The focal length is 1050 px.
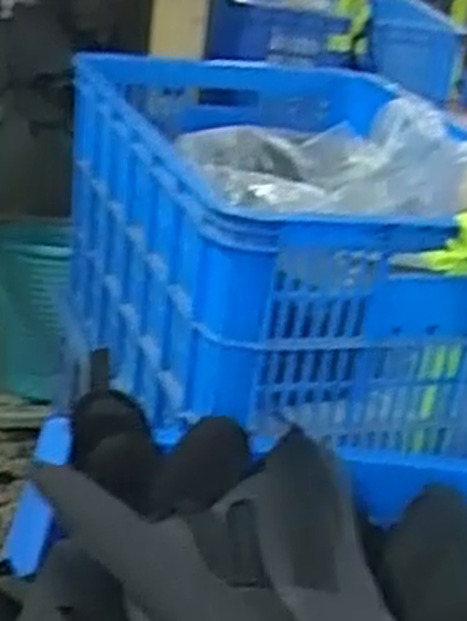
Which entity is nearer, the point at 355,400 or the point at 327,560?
the point at 327,560

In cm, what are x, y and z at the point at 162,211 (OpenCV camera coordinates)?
(-6.8, -9.4, 101.5)

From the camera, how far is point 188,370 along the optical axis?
37.86 inches

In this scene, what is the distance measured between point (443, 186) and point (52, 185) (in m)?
0.834

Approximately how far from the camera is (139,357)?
3.651ft

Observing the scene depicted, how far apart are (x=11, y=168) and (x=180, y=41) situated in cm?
37.3

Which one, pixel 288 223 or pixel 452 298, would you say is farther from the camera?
pixel 452 298

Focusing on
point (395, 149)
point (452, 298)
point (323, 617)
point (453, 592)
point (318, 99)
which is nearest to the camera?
point (323, 617)

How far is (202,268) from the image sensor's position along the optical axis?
913mm

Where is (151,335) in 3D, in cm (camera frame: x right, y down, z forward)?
(-8.2, 2.6, 105.7)

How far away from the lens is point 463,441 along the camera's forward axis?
39.95 inches

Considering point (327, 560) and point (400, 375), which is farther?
point (400, 375)

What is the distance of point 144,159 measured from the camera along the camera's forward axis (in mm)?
1087

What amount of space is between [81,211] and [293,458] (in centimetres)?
66.4

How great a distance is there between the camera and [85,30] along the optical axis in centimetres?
167.8

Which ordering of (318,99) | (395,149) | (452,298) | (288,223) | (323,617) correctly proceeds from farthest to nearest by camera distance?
(318,99), (395,149), (452,298), (288,223), (323,617)

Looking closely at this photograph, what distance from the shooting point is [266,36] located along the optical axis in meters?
1.936

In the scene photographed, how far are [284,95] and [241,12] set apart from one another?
476mm

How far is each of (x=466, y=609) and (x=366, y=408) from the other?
28.4 cm

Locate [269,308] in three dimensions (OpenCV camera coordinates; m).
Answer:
(0.030, -0.001, 0.892)

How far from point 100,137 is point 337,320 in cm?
42.7

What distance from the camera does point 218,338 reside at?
2.975 ft

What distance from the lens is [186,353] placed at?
957 mm
